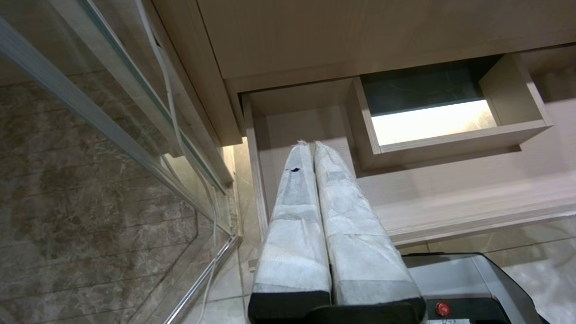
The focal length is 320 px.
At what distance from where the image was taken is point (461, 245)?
3.223 ft

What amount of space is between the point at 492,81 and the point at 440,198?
339 millimetres

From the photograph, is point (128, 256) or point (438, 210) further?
point (128, 256)

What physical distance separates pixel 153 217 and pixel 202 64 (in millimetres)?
620

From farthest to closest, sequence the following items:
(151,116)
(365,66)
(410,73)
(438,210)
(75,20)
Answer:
(410,73)
(438,210)
(365,66)
(151,116)
(75,20)

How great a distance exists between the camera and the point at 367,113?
2.372 feet

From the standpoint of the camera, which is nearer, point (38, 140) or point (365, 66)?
point (365, 66)

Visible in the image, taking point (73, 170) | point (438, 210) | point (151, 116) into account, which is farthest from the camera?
point (73, 170)

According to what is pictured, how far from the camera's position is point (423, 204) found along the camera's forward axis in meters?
0.777

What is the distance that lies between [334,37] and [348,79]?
19.1 centimetres

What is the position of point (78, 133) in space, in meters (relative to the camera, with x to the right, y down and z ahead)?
(-0.748, -0.100, 1.099)

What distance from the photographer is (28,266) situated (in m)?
0.938

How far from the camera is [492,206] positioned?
77.7 cm

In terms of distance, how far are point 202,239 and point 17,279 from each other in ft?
1.875

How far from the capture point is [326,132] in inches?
32.99

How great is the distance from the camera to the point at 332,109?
0.858 meters

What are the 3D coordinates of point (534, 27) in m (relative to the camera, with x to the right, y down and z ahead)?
(0.500, -0.274, 0.644)

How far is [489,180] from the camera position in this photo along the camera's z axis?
2.625 ft

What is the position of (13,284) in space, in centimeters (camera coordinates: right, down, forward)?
(-83.8, 37.3, 92.1)

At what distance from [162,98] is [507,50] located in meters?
0.745

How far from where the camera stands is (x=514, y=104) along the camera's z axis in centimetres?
76.6

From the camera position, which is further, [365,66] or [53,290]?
[53,290]

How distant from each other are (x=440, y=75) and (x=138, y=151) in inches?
33.30
